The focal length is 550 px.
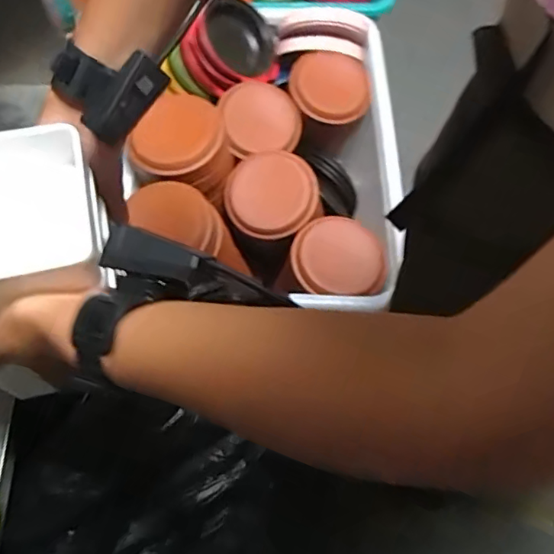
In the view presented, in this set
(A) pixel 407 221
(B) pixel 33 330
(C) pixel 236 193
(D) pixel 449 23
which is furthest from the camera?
(D) pixel 449 23

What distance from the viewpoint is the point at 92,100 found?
1.367 feet

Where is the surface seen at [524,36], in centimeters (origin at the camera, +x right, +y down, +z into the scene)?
(20.8, -20.3, 46.2)

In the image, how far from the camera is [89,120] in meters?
0.41

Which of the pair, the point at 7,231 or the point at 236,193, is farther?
the point at 236,193

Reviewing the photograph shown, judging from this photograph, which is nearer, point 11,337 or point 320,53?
point 11,337

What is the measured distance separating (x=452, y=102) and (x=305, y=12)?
836mm

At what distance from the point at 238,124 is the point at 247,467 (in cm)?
68.9

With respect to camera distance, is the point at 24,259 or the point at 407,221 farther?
the point at 407,221

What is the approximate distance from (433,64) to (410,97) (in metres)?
0.13

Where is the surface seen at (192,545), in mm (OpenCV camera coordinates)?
(-90, 287, 587)

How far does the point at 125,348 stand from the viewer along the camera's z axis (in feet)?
0.99

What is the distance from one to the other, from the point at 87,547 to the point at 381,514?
0.75m

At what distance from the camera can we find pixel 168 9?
40.9 centimetres

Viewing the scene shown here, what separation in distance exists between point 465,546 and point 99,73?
108.8cm

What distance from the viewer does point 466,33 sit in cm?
179.1

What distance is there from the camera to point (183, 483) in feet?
1.99

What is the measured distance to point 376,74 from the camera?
1.14 m

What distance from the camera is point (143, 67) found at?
0.40 metres

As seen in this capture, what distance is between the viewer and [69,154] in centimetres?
41.4

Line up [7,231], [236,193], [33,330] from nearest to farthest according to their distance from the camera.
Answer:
[33,330] < [7,231] < [236,193]

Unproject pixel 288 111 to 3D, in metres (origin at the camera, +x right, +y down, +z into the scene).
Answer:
(0.022, -0.328, 1.091)

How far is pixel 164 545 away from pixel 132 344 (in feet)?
1.23
